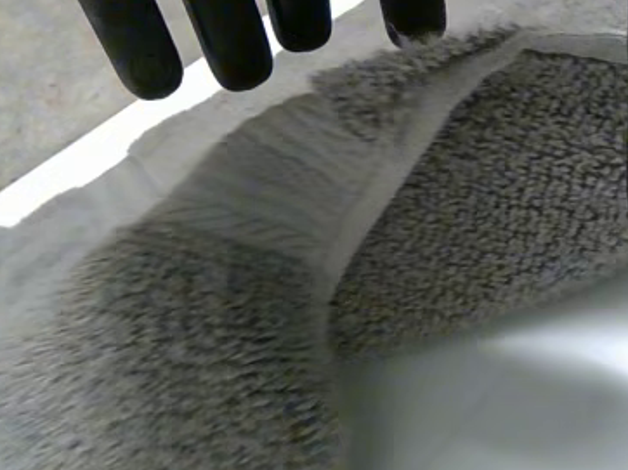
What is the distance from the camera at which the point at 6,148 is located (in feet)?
1.957

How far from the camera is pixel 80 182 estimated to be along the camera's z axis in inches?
21.24

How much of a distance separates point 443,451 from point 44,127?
49.8 cm

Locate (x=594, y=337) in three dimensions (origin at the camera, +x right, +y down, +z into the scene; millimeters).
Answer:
(98, 36, 233)

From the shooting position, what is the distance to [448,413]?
0.230 meters

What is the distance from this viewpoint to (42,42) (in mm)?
592

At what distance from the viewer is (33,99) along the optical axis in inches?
23.57

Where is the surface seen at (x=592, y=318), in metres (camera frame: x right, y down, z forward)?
(0.100, 0.030, 0.238)

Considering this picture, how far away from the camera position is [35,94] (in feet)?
1.964

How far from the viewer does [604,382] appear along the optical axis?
219 millimetres

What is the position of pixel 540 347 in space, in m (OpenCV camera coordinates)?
(0.080, 0.040, 0.237)

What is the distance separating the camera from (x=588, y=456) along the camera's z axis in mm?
203

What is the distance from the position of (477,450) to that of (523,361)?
36 mm

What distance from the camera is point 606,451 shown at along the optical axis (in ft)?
0.666

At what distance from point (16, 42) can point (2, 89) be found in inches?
1.60
